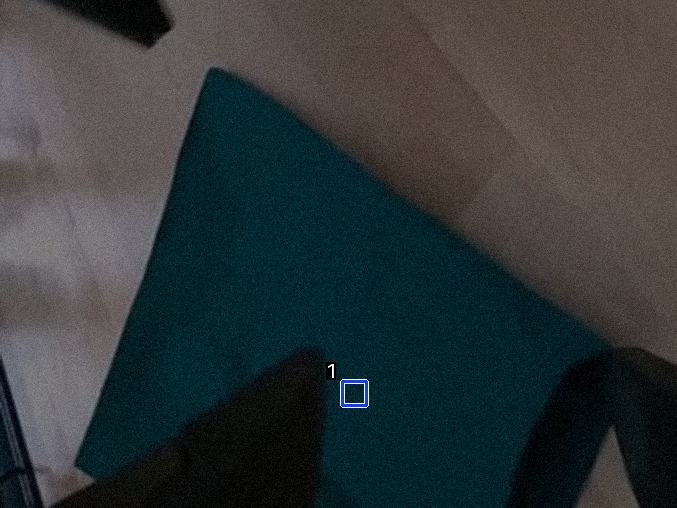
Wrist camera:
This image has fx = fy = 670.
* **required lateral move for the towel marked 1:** left
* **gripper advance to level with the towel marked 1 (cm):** 12
